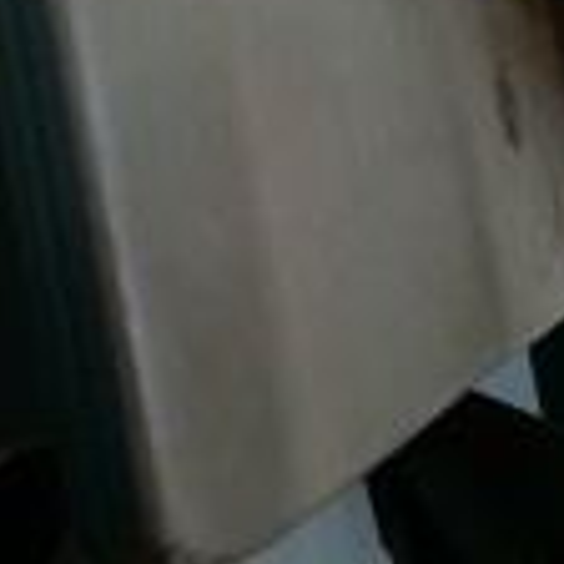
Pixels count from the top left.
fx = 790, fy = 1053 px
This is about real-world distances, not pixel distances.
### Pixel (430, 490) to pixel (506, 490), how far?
2.4cm

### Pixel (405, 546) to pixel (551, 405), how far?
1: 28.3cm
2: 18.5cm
1

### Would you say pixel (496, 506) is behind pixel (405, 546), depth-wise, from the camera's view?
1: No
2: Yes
1

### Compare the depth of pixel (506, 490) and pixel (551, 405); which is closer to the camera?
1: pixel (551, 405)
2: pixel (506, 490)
2

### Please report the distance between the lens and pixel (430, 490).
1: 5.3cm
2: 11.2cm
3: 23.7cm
2

